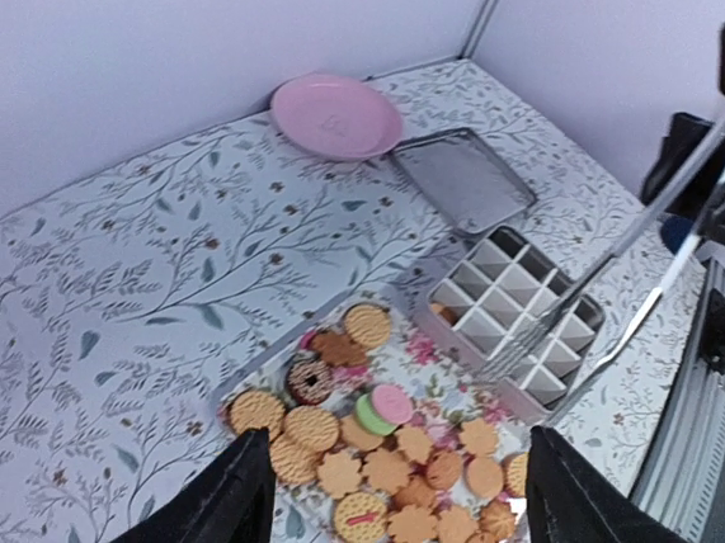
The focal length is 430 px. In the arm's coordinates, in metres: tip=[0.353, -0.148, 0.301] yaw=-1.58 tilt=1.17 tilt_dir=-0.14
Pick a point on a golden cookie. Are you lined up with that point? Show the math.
Golden cookie: at (254, 409)
Going straight down, the gripper lands at: (294, 508)
Gap right in the picture: about -0.043 m
Gap up in the picture: about 0.083 m
Picture right, in the arm's axes = (cos(yaw), sin(yaw)) = (cos(-1.58), sin(-1.58)) = (-0.009, -1.000)
Picture up, in the arm's axes = (-sin(yaw), cos(yaw)) = (1.000, -0.009)
Move = gap right * picture right + gap up * picture up = -0.043 * (-0.009, -1.000) + 0.083 * (1.000, -0.009) = (0.083, 0.042) m
Goal = tip + move = (0.353, -0.148) + (0.083, 0.042) = (0.436, -0.106) m
Length of the move = sqrt(0.083^2 + 0.042^2) = 0.093 m
Lined up (within 0.02 m)? 0.093 >= 0.02, so no
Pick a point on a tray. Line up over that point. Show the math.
Tray: at (409, 362)
Going straight down, the gripper lands at: (294, 508)
Gap right in the picture: about 0.103 m
Gap up in the picture: about 0.157 m
Picture right, in the arm's axes = (cos(yaw), sin(yaw)) = (cos(-1.58), sin(-1.58)) = (-0.009, -1.000)
Picture up, in the arm's axes = (-sin(yaw), cos(yaw)) = (1.000, -0.009)
Move = gap right * picture right + gap up * picture up = 0.103 * (-0.009, -1.000) + 0.157 * (1.000, -0.009) = (0.156, -0.104) m
Goal = tip + move = (0.353, -0.148) + (0.156, -0.104) = (0.509, -0.252) m
Length of the move = sqrt(0.156^2 + (-0.104)^2) = 0.187 m
Lined up to begin with (within 0.02 m)? 0.187 >= 0.02, so no
